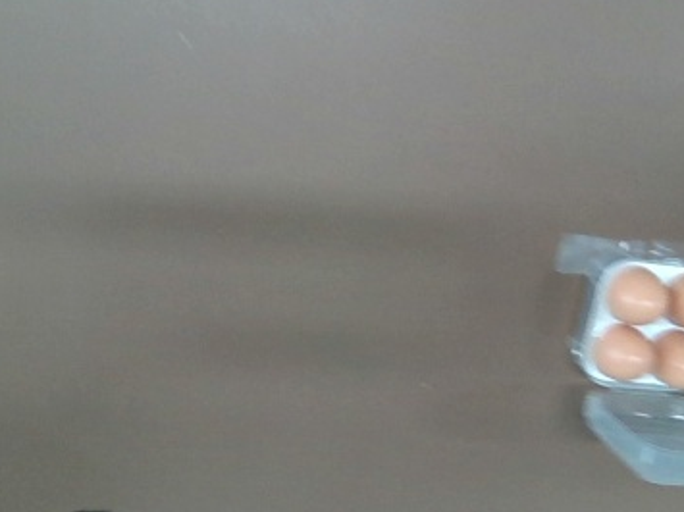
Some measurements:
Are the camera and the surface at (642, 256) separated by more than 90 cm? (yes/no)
no
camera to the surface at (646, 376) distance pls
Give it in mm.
571 mm
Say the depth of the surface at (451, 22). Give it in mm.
508 mm
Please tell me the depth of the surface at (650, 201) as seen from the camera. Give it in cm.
56.5 cm
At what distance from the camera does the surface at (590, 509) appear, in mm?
638 mm
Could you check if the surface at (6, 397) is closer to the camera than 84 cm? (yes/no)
yes
